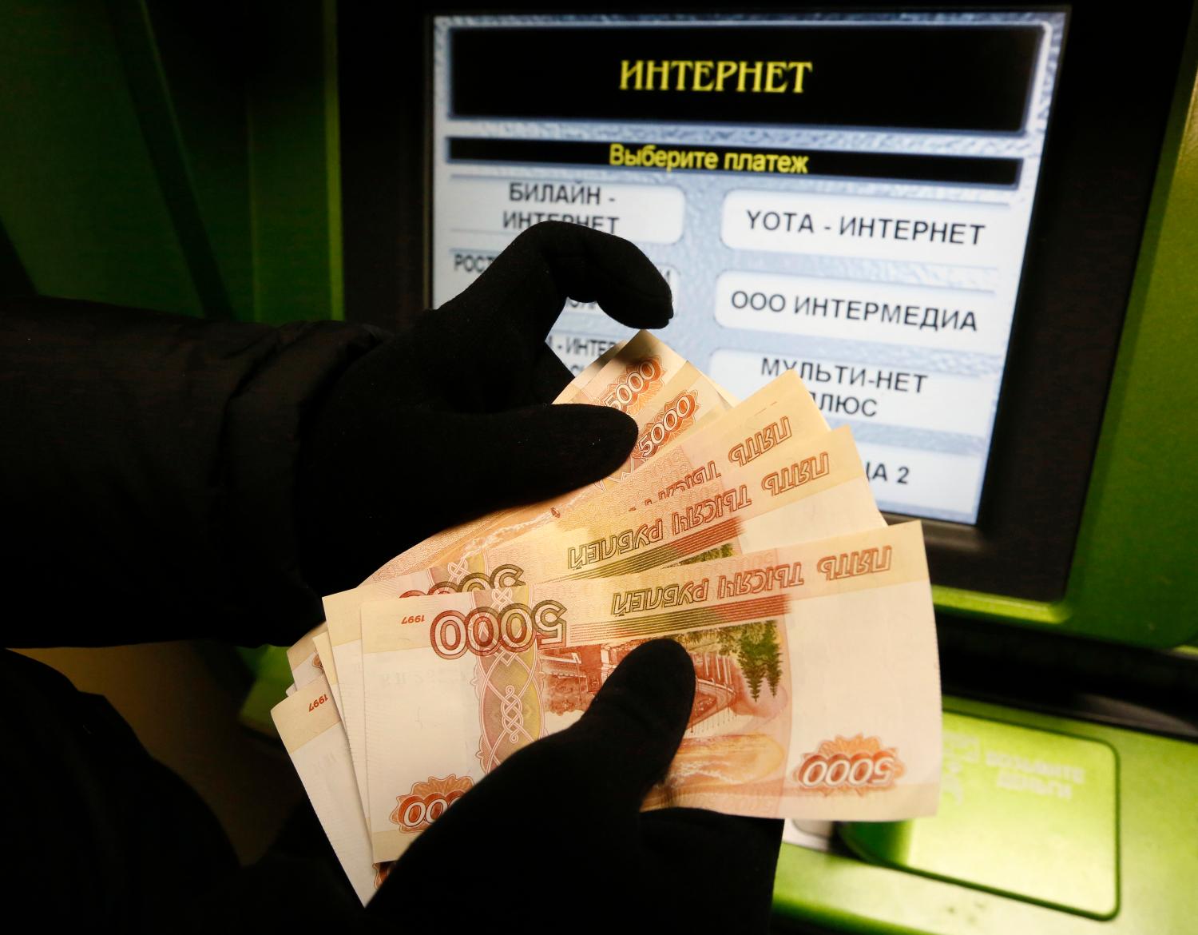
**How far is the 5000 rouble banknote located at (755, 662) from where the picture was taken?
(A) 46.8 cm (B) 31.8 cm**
B

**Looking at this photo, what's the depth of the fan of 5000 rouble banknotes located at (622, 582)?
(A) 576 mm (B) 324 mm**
B

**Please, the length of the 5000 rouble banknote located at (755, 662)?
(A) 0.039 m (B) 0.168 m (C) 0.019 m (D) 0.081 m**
B

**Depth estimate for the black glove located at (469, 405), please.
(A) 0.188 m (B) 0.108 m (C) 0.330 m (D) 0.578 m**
C

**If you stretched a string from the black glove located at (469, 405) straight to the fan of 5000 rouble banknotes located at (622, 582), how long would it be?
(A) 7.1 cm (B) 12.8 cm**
A

